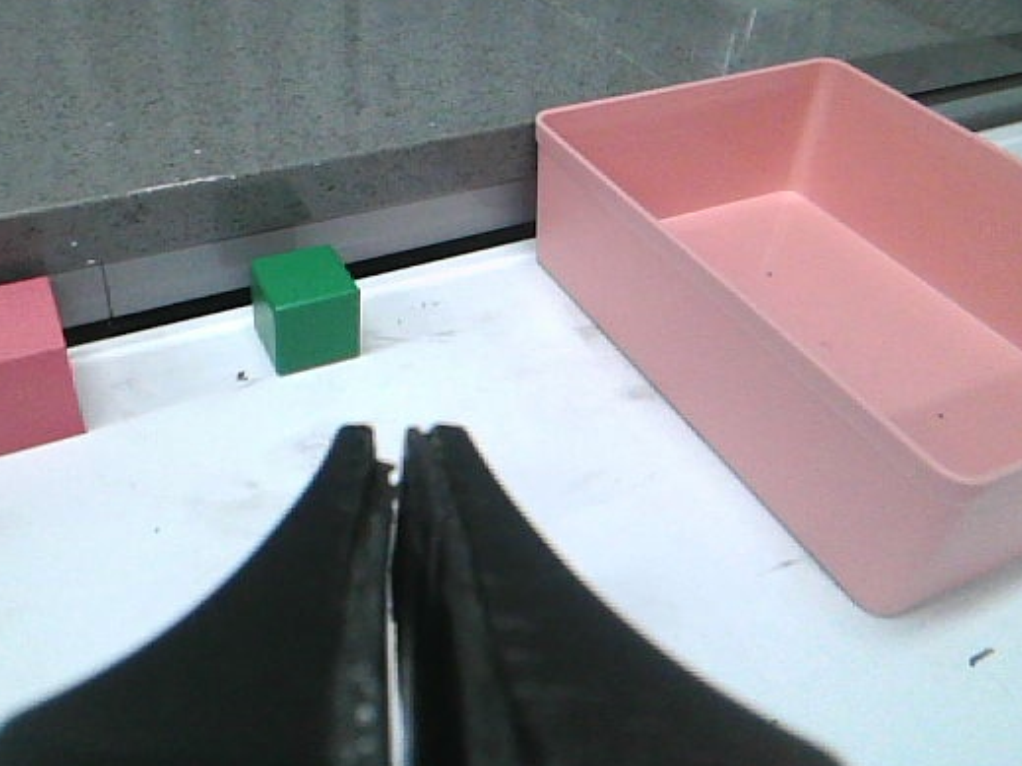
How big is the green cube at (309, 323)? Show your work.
Real size ≈ 6.5 cm
Edges: (294, 250), (318, 364)
Size in the image = √((318 − 294)² + (364 − 250)²) = 116 px
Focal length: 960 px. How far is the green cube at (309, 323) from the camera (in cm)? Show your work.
Depth = focal length × real size / size in the image = 960 × 6.5 / 116 = 53.8 cm
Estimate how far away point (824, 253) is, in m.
0.645
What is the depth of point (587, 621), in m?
0.073
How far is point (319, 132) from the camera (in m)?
0.561
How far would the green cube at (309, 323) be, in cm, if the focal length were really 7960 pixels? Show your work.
Depth = focal length × real size / size in the image = 7960 × 6.5 / 116 = 446.0 cm
